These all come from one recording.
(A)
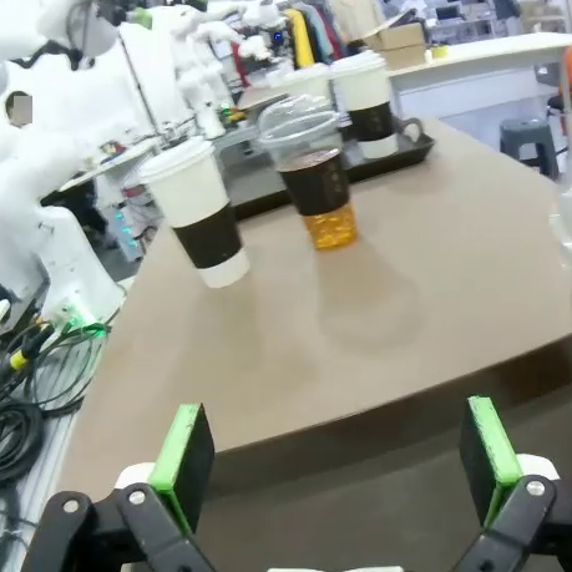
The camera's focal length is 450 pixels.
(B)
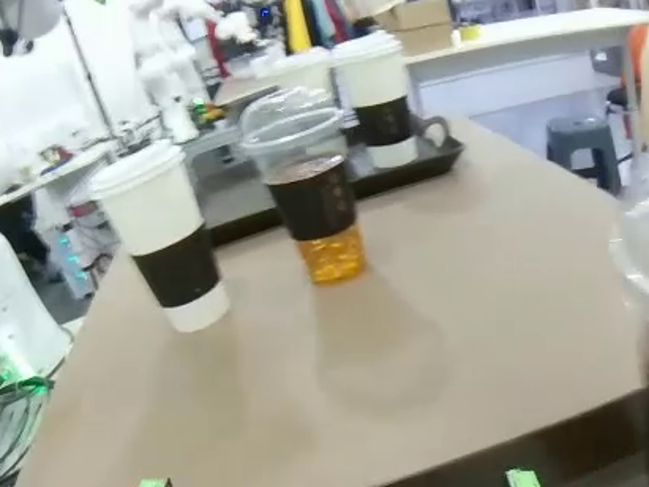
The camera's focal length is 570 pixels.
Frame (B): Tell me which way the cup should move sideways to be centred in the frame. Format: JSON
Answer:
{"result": "right"}
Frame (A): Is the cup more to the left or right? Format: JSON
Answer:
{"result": "left"}
